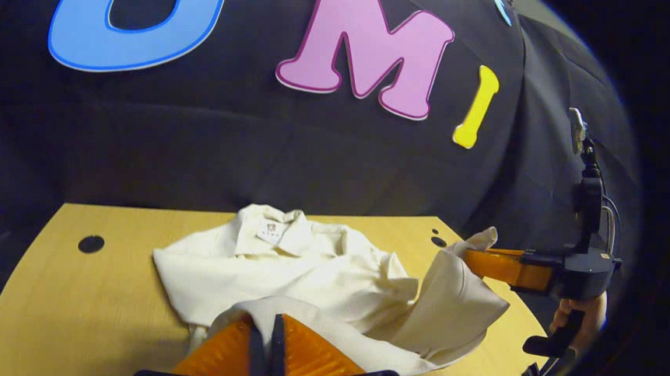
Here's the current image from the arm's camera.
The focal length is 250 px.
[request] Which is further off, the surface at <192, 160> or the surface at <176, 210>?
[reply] The surface at <176, 210>
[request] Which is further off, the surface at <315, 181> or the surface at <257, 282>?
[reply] The surface at <315, 181>
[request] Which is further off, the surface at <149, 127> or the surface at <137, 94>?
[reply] The surface at <149, 127>
